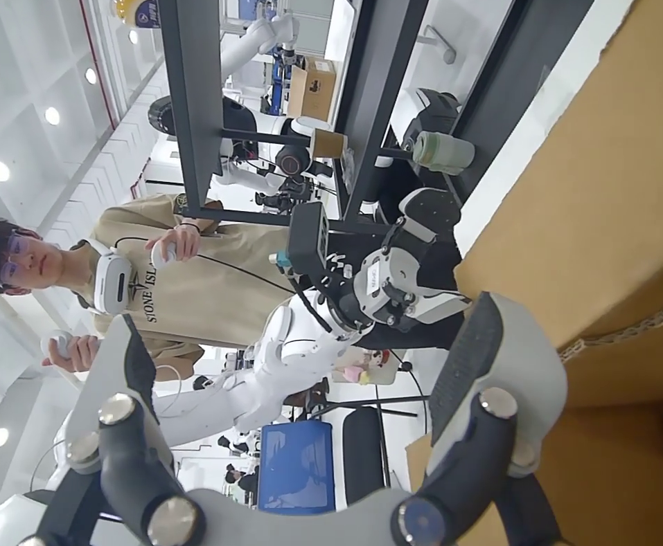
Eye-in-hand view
How far is the table seen at column 499, row 72 from where the picture was taken?
82.2 centimetres
need distance the table seen at column 499, row 72 to the spot at column 142, row 422
102.4 centimetres
the spot at column 650, row 358 further from lens than the spot at column 428, row 235
(yes/no)
no
For this image, determine the depth of the spot at column 142, row 422.
7.1 centimetres
